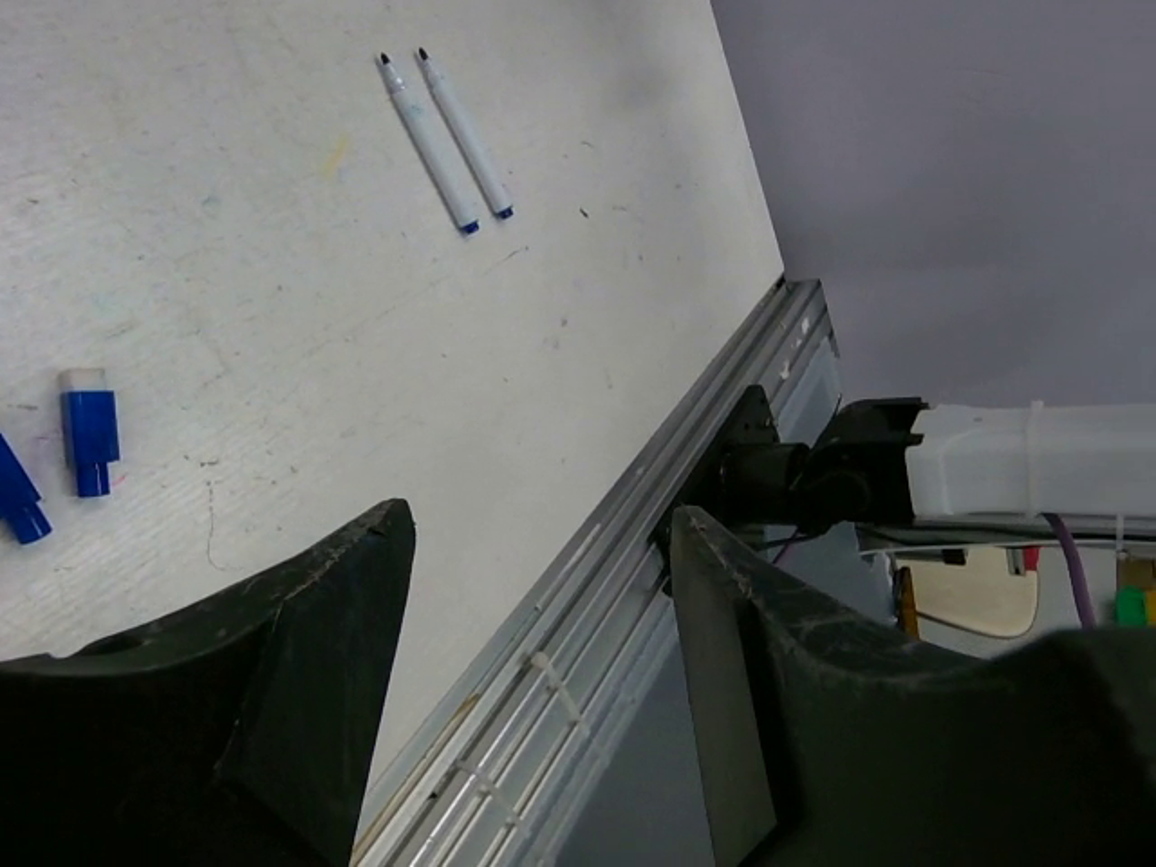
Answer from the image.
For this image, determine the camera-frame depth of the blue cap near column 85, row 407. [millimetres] around 216 mm
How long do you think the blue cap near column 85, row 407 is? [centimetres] around 3.8 cm
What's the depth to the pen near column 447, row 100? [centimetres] around 34.3 cm
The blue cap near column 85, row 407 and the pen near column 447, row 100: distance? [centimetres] around 22.0 cm
